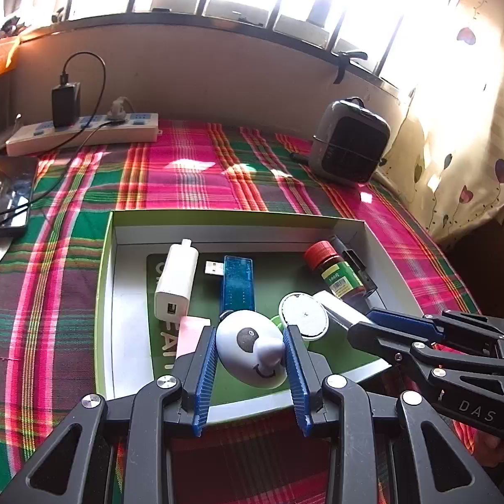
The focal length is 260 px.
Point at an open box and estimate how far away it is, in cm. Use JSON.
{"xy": [237, 222], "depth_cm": 20.8}
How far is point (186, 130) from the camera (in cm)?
38.4
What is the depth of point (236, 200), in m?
0.275
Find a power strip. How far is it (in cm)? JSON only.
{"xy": [84, 133], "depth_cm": 27.3}
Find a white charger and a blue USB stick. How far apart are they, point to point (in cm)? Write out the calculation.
White charger: at (177, 284), depth ≈ 14.2 cm
Blue USB stick: at (238, 284), depth ≈ 17.7 cm
Difference across the image ≈ 3.4 cm
Depth difference = 17.7 - 14.2 = 3.5 cm
Straight-line distance = sqrt(difference across the image^2 + depth difference^2) = sqrt(3.4^2 + 3.5^2) = 4.9 cm
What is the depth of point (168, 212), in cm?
18.2
